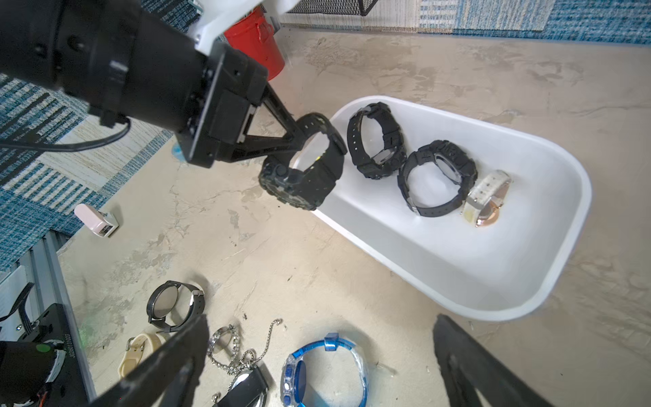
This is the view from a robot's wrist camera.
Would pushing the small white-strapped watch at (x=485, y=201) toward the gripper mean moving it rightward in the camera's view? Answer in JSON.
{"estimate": "no"}
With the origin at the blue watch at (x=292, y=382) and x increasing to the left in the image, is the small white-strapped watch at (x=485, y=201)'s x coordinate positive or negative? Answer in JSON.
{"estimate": "negative"}
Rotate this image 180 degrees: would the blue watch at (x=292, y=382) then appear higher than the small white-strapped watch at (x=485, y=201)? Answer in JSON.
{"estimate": "yes"}
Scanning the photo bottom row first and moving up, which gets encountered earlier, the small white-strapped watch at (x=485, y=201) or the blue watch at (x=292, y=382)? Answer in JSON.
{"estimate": "the blue watch"}
